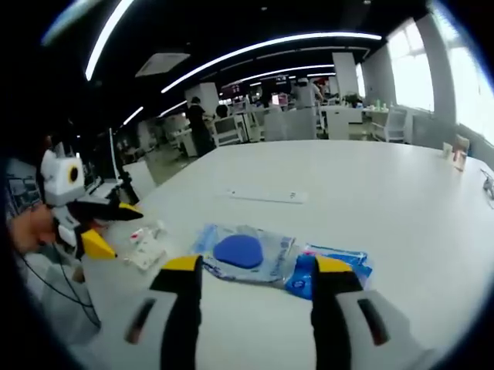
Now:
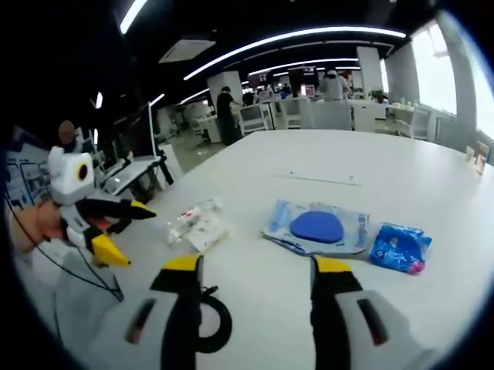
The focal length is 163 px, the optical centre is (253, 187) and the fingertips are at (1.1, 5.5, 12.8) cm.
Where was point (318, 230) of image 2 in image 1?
[237, 254]
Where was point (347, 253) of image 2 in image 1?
[260, 281]
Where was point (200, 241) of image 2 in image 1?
[140, 261]
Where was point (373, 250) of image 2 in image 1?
[290, 280]
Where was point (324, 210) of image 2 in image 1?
[248, 234]
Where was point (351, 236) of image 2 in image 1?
[269, 262]
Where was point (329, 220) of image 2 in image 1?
[250, 245]
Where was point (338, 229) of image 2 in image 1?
[257, 254]
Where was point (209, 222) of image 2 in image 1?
[146, 244]
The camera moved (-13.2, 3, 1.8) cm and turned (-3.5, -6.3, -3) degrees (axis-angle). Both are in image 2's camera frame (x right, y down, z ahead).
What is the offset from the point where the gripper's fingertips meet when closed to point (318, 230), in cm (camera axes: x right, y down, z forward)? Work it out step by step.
In image 1: (237, 254)
Lens distortion: too large to triangulate
Depth ≈ 29.2 cm
Right of the camera ≈ 12.6 cm
Down from the camera ≈ 8.4 cm
From the fingertips = (right, down, depth) − fingertips = (12.6, 8.4, 29.2) − (1.1, 5.5, 12.8) = (11.5, 2.9, 16.4) cm
Would closing now pinch that exact spot? no
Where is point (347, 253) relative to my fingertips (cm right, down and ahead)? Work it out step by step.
In image 1: (260, 281)
Lens distortion: too large to triangulate
Depth ≈ 22.9 cm
Right of the camera ≈ 16.2 cm
Down from the camera ≈ 11.5 cm
From the fingertips = (right, down, depth) − fingertips = (16.2, 11.5, 22.9) − (1.1, 5.5, 12.8) = (15.1, 6.0, 10.1) cm
Would closing now pinch that exact spot? no
